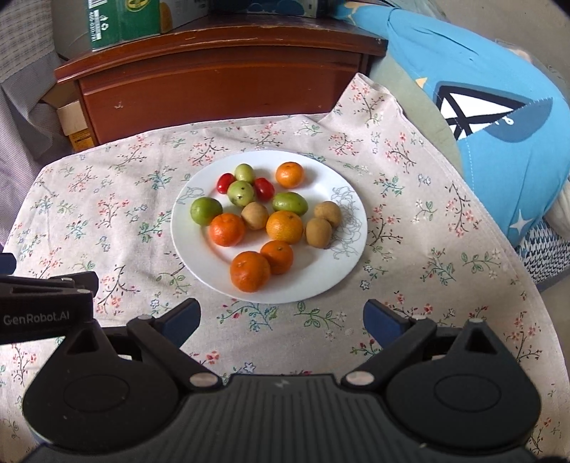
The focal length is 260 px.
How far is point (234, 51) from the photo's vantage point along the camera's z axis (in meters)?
0.288

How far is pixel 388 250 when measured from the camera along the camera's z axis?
0.267m

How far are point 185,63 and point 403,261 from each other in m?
0.371

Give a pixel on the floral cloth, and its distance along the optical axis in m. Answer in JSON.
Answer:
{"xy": [107, 214], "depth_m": 0.276}

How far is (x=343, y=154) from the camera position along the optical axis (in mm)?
361

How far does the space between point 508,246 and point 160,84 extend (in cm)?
46.2

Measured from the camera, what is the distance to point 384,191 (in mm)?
318

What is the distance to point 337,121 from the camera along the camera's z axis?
39.2cm

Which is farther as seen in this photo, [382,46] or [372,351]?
[382,46]

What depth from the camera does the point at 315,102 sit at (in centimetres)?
37.8

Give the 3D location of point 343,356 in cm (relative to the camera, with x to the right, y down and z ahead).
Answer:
(5.2, 9.6, 19.9)

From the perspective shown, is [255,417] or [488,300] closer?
[255,417]

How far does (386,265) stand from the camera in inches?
9.80

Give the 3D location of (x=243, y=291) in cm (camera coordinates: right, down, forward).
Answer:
(-3.1, 4.4, 21.7)

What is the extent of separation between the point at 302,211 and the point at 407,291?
0.440 feet

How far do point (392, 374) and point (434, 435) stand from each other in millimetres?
24

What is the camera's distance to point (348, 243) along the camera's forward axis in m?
0.257
